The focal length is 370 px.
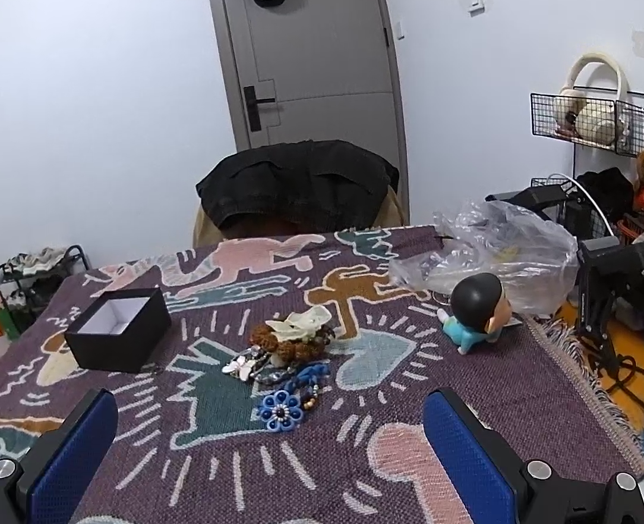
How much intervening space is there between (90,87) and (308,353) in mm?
1916

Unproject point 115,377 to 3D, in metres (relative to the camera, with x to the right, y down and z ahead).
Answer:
(-0.253, 0.143, 0.385)

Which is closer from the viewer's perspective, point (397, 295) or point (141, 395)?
point (141, 395)

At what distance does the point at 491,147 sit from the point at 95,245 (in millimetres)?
2046

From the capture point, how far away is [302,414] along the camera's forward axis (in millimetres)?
315

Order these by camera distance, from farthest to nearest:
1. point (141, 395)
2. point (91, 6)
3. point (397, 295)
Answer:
1. point (91, 6)
2. point (397, 295)
3. point (141, 395)

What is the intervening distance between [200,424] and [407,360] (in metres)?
0.228

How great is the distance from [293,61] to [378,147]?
2.083 ft

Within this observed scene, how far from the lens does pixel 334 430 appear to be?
0.300 metres

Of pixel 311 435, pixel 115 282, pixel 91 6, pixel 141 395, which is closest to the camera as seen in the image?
pixel 311 435

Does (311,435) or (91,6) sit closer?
(311,435)

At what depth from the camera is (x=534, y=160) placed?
0.894 m

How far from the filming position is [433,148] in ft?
5.163

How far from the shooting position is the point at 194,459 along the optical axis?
10.91 inches

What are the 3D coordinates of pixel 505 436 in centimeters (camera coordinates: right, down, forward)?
(17.0, 15.0, 27.2)

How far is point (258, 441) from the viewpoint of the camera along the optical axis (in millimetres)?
295

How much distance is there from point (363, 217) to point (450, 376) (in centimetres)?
54.7

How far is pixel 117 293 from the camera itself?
48.3cm

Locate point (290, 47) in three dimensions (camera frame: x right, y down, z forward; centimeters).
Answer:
(-12.2, -108.0, 161.2)

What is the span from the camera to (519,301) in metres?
0.385

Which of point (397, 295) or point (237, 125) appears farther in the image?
point (237, 125)

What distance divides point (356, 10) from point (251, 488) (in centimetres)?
200.7

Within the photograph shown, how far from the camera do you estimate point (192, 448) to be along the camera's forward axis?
288 mm
